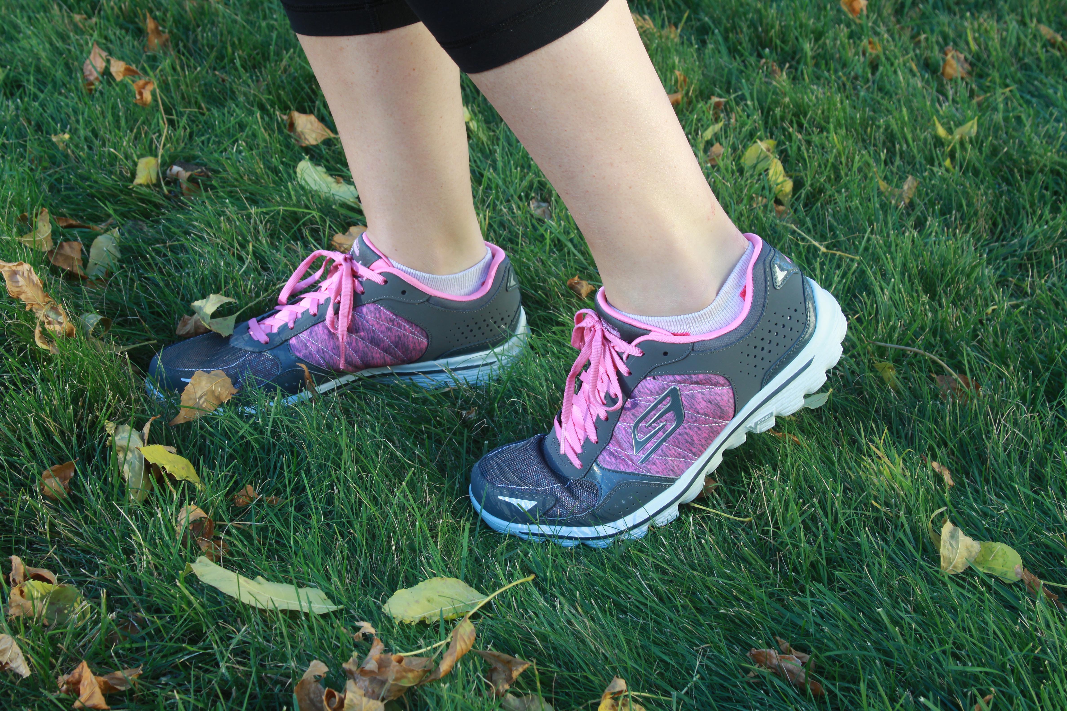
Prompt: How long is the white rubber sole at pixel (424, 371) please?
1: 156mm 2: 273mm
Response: 2

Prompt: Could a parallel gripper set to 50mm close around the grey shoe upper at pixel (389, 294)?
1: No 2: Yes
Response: 1

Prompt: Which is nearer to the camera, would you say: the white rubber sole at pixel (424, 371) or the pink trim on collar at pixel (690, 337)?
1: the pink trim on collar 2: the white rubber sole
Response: 1

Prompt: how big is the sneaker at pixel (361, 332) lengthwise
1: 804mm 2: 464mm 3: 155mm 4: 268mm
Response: 4

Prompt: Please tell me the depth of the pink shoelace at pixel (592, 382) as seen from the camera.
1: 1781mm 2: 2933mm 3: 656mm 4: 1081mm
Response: 3

